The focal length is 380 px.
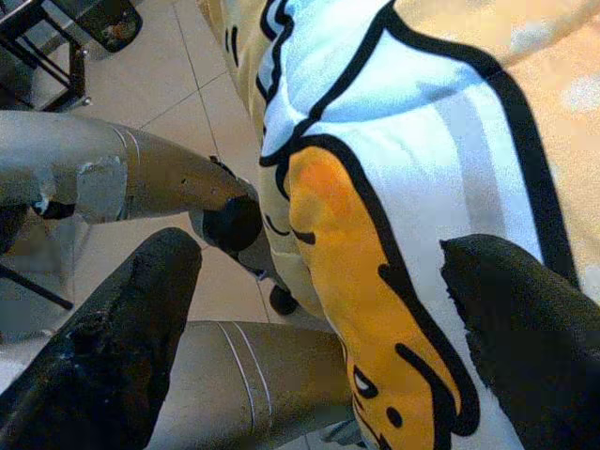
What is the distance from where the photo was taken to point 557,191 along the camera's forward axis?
10.1cm

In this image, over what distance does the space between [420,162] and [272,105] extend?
97 mm

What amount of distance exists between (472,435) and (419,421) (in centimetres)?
2.5

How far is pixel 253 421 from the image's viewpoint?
0.845 feet

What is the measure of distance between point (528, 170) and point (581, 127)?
1.6 cm

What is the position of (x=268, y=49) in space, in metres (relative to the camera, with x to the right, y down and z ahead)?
(-0.017, -0.095, 0.204)

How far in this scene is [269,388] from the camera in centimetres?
27.5

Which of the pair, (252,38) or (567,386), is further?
(252,38)

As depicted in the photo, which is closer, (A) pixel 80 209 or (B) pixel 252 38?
(B) pixel 252 38

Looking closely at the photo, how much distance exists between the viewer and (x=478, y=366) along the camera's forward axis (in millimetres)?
93

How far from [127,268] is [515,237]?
0.099 m

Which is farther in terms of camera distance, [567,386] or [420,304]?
[420,304]

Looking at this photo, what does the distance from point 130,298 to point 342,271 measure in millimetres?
101

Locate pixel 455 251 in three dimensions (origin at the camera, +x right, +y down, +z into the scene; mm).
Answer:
(40, 7, 98)

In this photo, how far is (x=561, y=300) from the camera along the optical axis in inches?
2.64

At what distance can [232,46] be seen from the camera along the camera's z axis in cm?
25.4

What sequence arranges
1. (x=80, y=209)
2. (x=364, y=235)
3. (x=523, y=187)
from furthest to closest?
(x=80, y=209) > (x=364, y=235) > (x=523, y=187)

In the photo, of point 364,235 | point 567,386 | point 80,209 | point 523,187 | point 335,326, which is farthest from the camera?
point 80,209

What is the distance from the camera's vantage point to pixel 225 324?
0.966 feet

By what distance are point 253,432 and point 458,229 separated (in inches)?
8.45

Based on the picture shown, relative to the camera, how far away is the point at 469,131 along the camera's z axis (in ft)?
0.381

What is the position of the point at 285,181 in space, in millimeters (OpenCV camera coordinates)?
(-7, -22, 193)

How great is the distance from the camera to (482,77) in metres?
0.119
